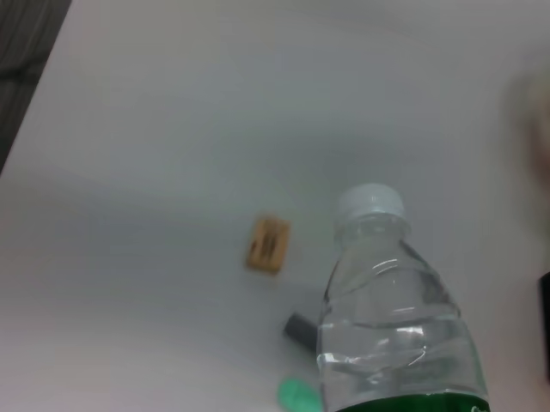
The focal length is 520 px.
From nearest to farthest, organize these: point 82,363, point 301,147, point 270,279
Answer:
point 82,363
point 270,279
point 301,147

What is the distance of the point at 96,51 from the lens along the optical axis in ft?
1.258

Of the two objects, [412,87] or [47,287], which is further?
[412,87]

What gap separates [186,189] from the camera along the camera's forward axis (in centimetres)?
34.6

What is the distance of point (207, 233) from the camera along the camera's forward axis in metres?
0.333

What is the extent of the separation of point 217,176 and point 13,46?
1116 millimetres

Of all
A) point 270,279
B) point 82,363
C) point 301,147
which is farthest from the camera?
point 301,147

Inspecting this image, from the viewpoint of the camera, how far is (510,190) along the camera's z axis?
1.311ft

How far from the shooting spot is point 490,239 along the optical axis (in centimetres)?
37.5

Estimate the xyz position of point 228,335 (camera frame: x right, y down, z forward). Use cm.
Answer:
(-3.1, 7.5, 30.5)

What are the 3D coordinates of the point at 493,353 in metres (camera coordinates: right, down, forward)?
(0.135, 0.093, 0.333)

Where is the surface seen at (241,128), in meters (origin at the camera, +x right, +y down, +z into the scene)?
(-0.029, -0.057, 0.378)

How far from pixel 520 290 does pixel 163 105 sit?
28.0 centimetres

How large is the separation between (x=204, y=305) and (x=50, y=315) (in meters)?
0.084

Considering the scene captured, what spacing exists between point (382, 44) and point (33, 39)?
1.086 metres

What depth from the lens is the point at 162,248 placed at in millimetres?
322

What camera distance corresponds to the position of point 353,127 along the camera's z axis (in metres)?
0.399

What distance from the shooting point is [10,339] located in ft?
0.921

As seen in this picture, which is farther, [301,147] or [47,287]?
[301,147]

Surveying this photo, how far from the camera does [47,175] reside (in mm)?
331

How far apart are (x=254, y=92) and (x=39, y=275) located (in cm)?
19.8

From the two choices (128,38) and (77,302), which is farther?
(128,38)

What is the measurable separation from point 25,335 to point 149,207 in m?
0.101
